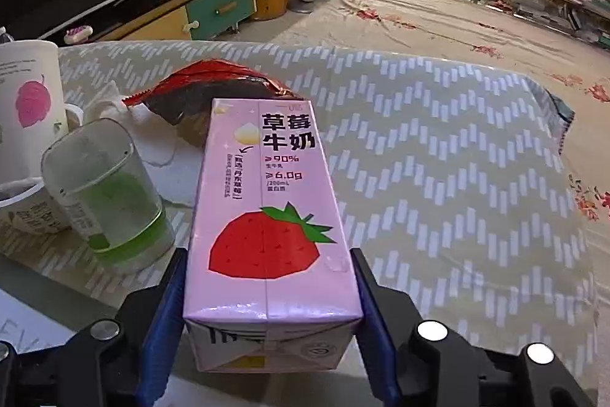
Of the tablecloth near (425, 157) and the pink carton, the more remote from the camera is the tablecloth.
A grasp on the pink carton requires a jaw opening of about 4.6 cm.
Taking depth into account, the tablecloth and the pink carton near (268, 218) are 14.7 cm apart.
